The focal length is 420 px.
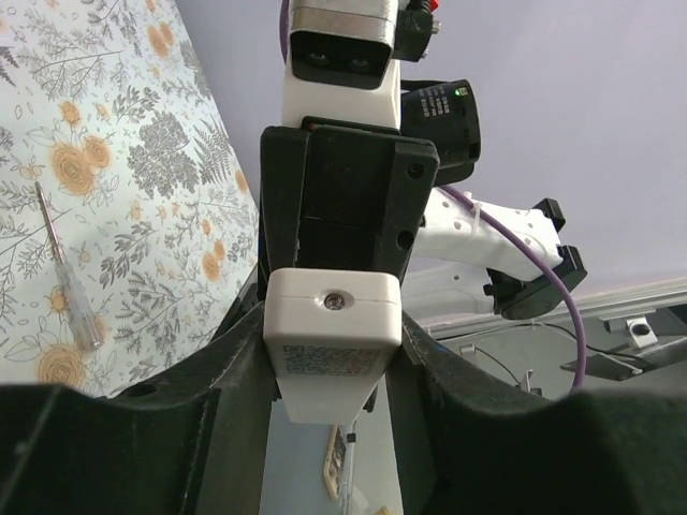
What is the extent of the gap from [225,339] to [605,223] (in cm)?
85.2

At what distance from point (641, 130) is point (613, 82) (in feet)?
0.32

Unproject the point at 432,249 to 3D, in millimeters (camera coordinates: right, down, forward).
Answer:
(88, -11, 384)

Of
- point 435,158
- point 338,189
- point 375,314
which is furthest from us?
point 338,189

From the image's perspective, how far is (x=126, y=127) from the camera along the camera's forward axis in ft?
1.46

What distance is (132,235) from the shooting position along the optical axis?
0.42 metres

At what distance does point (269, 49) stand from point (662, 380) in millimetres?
862

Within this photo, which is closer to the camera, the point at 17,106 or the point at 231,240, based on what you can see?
the point at 17,106

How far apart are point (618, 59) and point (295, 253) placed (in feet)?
2.32

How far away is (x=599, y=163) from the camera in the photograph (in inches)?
28.31

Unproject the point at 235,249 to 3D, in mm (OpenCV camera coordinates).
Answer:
(-150, -18, 636)

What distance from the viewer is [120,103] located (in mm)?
445

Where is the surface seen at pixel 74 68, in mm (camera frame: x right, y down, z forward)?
(-244, -181, 389)

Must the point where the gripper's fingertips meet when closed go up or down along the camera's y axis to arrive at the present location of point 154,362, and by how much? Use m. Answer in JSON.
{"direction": "down", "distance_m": 0.079}

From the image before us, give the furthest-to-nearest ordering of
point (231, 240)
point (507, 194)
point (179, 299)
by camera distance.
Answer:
point (507, 194)
point (231, 240)
point (179, 299)

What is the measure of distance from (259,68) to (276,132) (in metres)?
0.59

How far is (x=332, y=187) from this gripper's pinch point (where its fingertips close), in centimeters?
8.2

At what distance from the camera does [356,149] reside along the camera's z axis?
19.9 cm

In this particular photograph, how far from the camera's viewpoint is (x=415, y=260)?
30.81 inches

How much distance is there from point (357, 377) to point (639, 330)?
34.89 inches

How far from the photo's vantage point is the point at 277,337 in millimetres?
105

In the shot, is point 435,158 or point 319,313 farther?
point 435,158

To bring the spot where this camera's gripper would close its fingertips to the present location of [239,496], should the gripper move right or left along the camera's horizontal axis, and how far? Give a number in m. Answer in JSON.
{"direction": "left", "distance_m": 0.017}

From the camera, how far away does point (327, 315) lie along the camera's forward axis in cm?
10.7

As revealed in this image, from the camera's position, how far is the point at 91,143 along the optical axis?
389 mm

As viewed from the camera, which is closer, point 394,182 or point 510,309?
point 394,182

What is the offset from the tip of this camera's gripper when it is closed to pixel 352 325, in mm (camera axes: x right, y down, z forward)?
(6, -2, -45)
